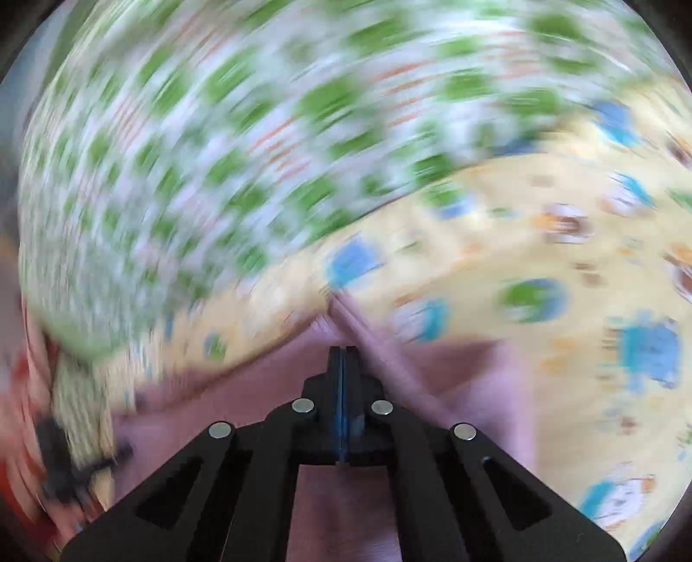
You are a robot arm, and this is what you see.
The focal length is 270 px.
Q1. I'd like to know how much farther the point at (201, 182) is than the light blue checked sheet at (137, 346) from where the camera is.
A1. No light blue checked sheet in view, so I can't say.

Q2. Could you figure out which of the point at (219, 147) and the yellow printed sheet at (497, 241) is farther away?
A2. The point at (219, 147) is more distant.

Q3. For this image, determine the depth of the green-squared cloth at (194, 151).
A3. Estimated at 15.0 cm.

